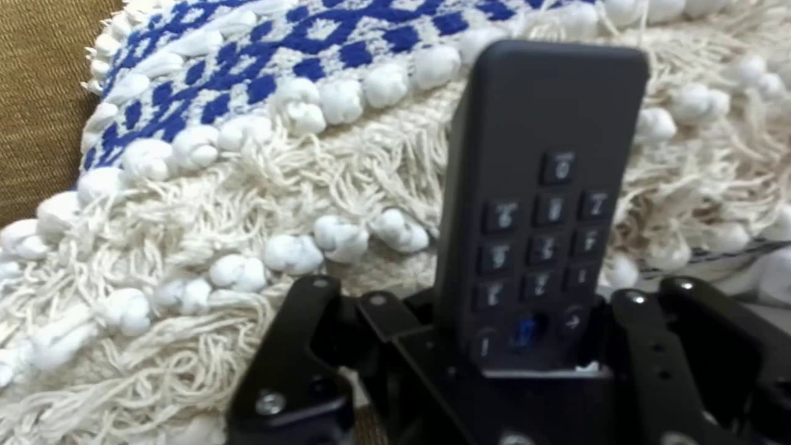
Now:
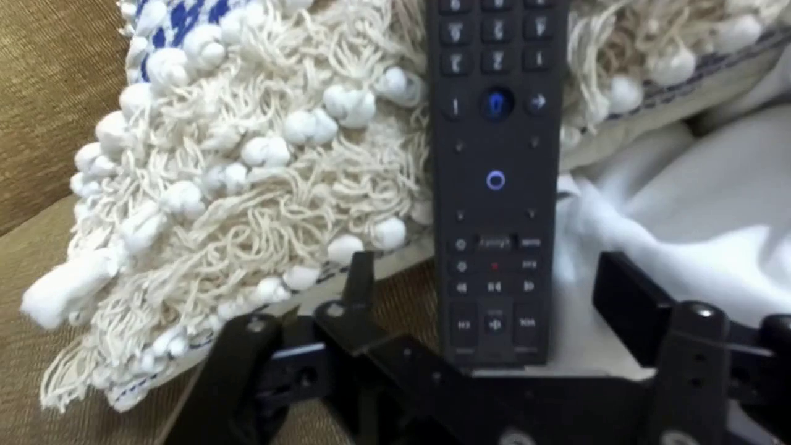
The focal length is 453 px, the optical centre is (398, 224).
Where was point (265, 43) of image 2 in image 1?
[266, 160]
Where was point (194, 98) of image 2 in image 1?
[170, 198]
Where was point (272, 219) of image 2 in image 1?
[225, 349]
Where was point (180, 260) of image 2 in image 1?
[100, 385]
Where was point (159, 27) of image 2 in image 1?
[136, 100]
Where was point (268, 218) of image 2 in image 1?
[221, 347]
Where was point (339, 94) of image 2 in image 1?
[332, 225]
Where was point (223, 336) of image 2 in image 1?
on the gripper
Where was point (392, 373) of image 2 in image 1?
on the gripper
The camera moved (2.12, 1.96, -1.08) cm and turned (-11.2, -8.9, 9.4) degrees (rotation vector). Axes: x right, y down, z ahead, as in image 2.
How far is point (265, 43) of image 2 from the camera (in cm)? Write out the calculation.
Same point in image 1: (266, 160)
Lens distortion: small
Corrected for the turn = (266, 160) rotated by (11.2, 8.9, -9.4) degrees = (320, 87)
Parallax in x = 320 - 265 = 55 px
Pixels from centre = 320 - 398 = -78 px
Depth = (focal length × move right - pixels from centre × move ahead) / parallax = (453 × 2.12 - (-78) × (-1.08)) / 55 = (960.36 - 84.24) / 55 = 876.12 / 55 = 15.9 cm
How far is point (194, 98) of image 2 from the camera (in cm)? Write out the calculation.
Same point in image 1: (170, 198)
Lens distortion: small
Corrected for the turn = (170, 198) rotated by (11.2, 8.9, -9.4) degrees = (240, 143)
Parallax in x = 240 - 194 = 46 px
Pixels from centre = 240 - 398 = -158 px
Depth = (focal length × move right - pixels from centre × move ahead) / parallax = (453 × 2.12 - (-158) × (-1.08)) / 46 = (960.36 - 170.64) / 46 = 789.72 / 46 = 17.2 cm
